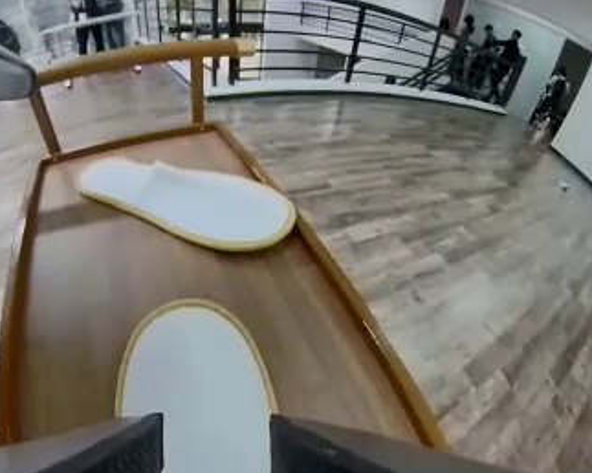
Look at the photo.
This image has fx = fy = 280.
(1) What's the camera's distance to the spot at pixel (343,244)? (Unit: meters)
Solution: 1.318 m or so.
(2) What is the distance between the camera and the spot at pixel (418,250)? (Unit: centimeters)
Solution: About 141.9 cm from the camera.
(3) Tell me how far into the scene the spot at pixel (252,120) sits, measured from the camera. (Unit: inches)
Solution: The camera is 85.9 in from the spot at pixel (252,120).
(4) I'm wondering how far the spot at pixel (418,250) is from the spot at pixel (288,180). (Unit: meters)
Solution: About 0.778 m apart.
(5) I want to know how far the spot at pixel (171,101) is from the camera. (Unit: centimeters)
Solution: Approximately 234.5 cm.
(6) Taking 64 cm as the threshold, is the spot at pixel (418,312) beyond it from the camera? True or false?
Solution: True.
